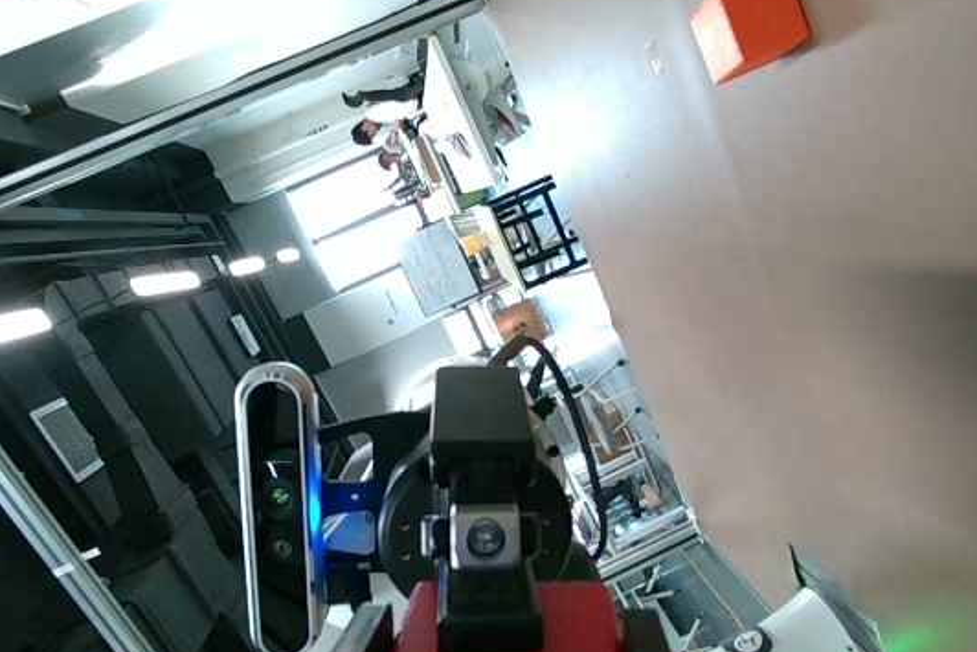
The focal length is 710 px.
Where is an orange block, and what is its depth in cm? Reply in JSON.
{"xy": [750, 21], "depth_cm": 42.4}
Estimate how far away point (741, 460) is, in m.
0.994
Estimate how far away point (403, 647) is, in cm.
14.4
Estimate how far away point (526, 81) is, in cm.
121.3
